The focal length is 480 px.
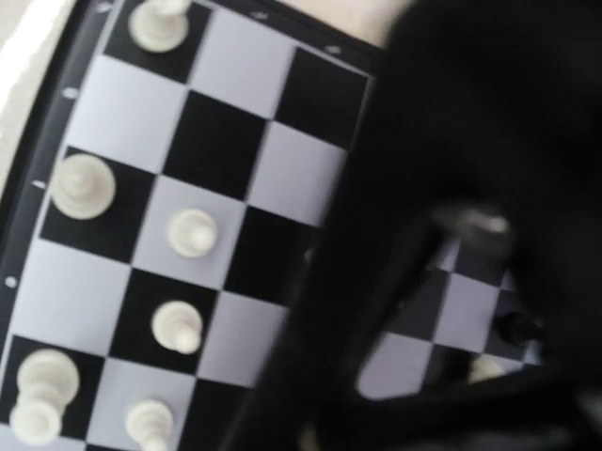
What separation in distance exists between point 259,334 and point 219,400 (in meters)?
0.03

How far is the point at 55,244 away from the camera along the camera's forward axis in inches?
5.61

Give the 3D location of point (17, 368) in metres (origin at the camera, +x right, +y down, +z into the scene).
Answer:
(-0.090, 0.046, 0.138)

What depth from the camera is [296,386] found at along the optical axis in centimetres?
6.4

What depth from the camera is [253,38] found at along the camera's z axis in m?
0.17

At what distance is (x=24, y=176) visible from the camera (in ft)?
0.45

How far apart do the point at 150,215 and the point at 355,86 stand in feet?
0.30

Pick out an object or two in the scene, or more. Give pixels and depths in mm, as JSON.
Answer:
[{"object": "board", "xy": [226, 150], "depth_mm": 164}]

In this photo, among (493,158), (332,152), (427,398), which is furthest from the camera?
(332,152)

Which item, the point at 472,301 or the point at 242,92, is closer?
the point at 242,92

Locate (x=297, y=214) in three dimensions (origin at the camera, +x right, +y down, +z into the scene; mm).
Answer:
(0, -4, 174)

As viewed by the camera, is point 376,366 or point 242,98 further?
point 376,366

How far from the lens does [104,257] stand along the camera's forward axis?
0.488 feet

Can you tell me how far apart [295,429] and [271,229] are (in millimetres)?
105

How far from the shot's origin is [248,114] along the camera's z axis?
166mm

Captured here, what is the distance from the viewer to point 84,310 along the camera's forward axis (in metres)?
0.15

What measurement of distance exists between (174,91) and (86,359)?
9.4cm

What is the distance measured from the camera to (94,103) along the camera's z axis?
14.6 cm
